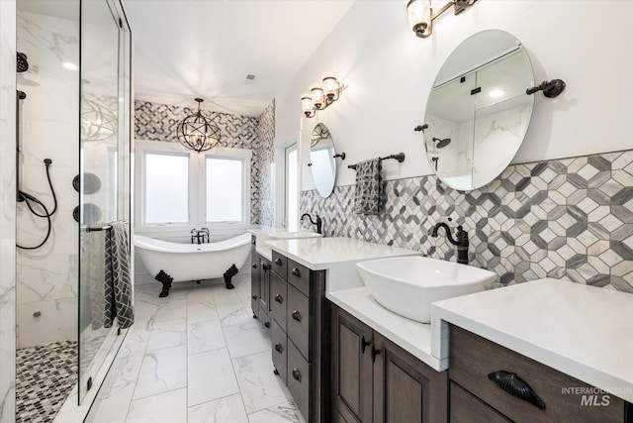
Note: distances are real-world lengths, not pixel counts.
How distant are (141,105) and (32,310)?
10.4 feet

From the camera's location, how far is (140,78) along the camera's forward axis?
3521 millimetres

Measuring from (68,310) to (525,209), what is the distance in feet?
11.2

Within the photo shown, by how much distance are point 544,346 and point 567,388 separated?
0.25 feet

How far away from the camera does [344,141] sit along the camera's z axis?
237cm

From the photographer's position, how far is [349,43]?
231cm

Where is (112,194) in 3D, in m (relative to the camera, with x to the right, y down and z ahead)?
(-1.66, -0.14, 2.22)

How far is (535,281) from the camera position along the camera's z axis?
969 mm

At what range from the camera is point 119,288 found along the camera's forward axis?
2064 millimetres

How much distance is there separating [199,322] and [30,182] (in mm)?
1912

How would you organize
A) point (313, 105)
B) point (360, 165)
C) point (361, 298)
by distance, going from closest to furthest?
point (361, 298) → point (360, 165) → point (313, 105)

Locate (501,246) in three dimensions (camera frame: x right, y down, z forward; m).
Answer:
(0.80, 0.15, 1.17)

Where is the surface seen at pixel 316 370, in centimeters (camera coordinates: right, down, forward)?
(0, 80, 137)

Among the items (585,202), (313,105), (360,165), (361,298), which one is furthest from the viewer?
(313,105)

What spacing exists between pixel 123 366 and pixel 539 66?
3.06 metres

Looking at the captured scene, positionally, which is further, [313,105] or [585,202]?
[313,105]

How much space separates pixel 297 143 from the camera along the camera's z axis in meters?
3.37

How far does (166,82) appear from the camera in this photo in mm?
3611

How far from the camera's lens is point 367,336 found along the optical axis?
1074 millimetres

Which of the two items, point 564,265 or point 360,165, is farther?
point 360,165

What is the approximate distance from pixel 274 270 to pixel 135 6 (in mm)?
2468

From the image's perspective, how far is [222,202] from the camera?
16.0 feet

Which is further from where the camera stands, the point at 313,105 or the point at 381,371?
the point at 313,105
